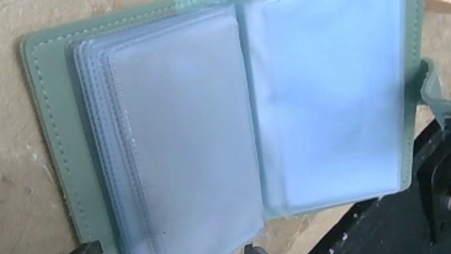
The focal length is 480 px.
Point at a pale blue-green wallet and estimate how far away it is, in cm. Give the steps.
Pixel: (210, 114)
Edge pixels: (61, 180), (436, 82)
Apparent size = √((436 - 61)² + (180 - 82)²) = 388 px
Actual size ≈ 13.8 cm
Depth = focal length · actual size / apparent size = 480 · 13.8 / 388 = 17.1 cm
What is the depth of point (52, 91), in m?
0.14
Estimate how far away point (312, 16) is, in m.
0.17
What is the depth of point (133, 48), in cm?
14.4
